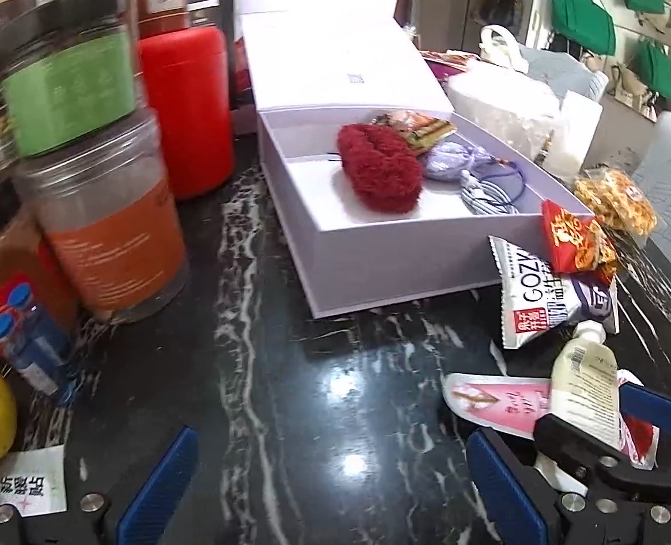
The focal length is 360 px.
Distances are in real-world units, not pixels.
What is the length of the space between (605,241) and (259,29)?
0.435m

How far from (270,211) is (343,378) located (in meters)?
0.163

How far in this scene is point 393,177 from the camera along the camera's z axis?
0.254 metres

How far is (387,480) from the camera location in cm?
13.3

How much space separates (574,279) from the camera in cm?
18.1

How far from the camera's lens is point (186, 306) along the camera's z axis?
0.202 metres

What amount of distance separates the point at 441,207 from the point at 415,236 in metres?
0.131

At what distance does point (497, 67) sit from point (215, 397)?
0.624 meters

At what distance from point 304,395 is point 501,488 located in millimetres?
107

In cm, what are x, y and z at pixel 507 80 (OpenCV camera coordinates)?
(22.4, -26.5, 38.2)

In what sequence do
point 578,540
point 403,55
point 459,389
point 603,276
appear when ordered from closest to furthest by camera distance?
point 578,540
point 459,389
point 603,276
point 403,55

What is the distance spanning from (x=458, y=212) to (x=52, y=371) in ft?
1.040

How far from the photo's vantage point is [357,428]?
151 mm

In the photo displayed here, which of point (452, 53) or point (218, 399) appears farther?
point (452, 53)

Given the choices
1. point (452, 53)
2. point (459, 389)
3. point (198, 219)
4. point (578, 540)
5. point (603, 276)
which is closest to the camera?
point (578, 540)

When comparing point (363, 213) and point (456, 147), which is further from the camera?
point (456, 147)

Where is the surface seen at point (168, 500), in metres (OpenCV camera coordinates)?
(-0.046, 0.061, 0.074)

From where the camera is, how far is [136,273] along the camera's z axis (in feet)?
0.569

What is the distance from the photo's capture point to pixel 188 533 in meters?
0.107

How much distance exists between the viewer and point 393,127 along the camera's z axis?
31.6 centimetres

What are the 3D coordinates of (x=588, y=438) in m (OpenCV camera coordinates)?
(0.102, 0.061, 0.102)

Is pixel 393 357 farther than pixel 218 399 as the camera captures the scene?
Yes

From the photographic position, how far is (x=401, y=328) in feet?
0.649
